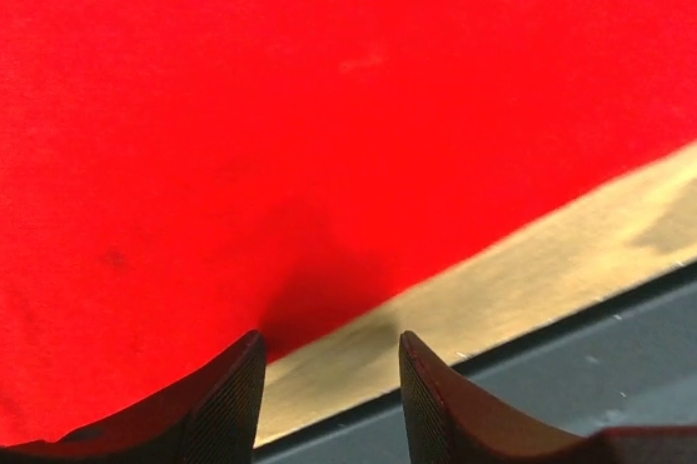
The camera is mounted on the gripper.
Operator: Along the line the hand is pointing, how far ahead of the fingertips does the red cloth at <192, 163> lie?
Robot: Approximately 0.020 metres.
Operator: Left or right: which way must the jaws travel to line up with the red cloth at <192, 163>?
Robot: Left.
